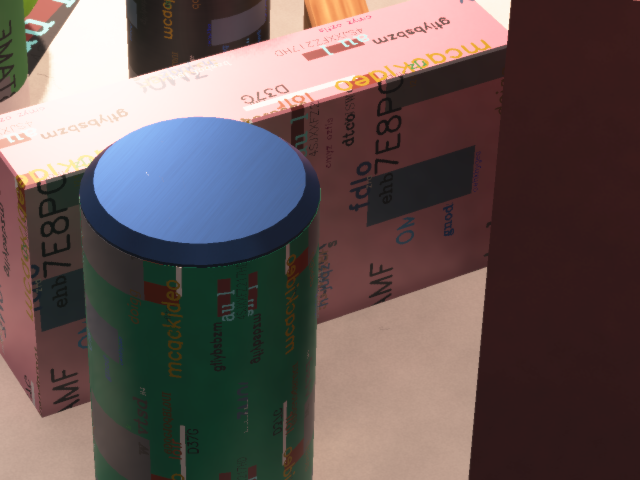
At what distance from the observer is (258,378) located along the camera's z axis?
1.989ft

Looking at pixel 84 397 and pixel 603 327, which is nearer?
pixel 603 327

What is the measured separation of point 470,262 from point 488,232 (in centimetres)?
1.3

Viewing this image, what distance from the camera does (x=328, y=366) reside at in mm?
723

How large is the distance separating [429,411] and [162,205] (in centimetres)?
15.5

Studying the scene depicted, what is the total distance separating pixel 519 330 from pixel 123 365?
0.117 meters

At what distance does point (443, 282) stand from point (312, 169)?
0.527 ft

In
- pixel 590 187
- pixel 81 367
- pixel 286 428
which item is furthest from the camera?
pixel 81 367

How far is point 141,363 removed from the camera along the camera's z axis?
1.974ft

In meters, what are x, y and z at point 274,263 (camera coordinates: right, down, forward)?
(-0.012, 0.006, 0.585)

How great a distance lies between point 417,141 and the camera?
0.712 m

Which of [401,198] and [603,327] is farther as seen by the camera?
[401,198]

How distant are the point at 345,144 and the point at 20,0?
0.168 metres

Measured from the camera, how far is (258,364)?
0.603 metres

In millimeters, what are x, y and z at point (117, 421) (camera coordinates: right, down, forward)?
(-58, 52, 623)

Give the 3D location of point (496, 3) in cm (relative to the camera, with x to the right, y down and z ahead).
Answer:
(7.2, -9.7, 90.1)

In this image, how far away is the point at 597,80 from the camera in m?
0.505

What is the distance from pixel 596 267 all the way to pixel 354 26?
200 mm

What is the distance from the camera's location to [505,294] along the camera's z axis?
549 mm

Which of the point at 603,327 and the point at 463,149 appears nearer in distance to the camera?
the point at 603,327

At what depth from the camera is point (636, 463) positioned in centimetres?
57.6

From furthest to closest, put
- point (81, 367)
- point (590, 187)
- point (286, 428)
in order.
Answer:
point (81, 367)
point (286, 428)
point (590, 187)

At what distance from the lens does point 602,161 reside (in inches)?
20.43
